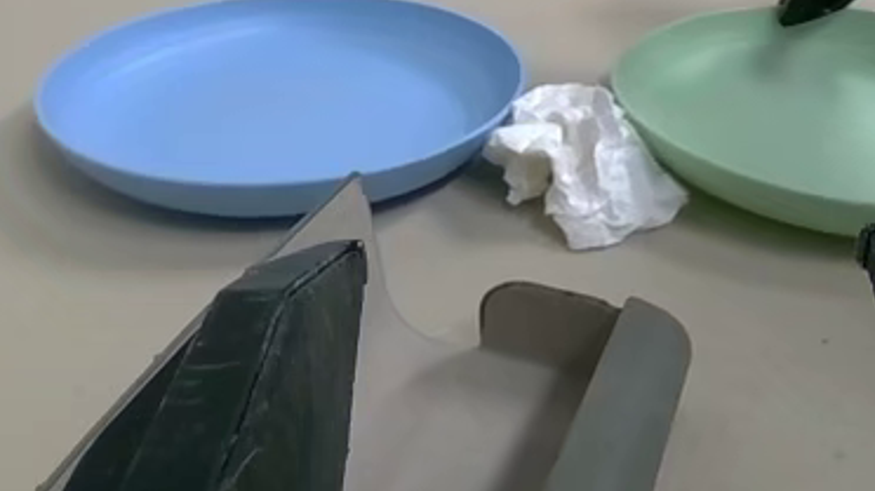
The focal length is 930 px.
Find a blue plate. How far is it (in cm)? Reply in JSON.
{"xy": [299, 81], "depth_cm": 39.3}
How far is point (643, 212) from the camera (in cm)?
30.5
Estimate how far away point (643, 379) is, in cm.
19.8
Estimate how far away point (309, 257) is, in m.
0.094
